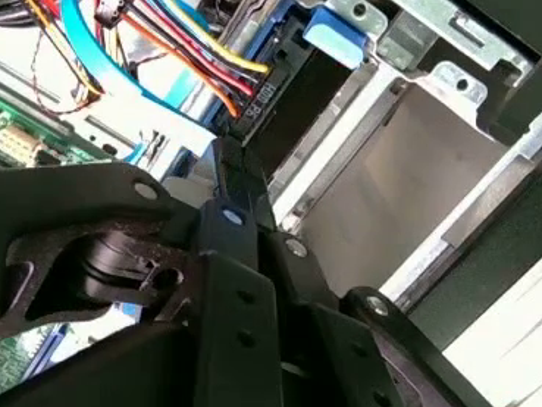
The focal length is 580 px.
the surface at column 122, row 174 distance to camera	111 mm
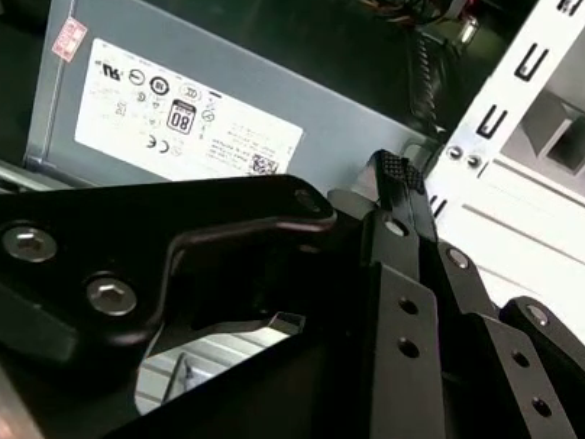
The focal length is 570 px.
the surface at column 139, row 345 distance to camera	73 mm
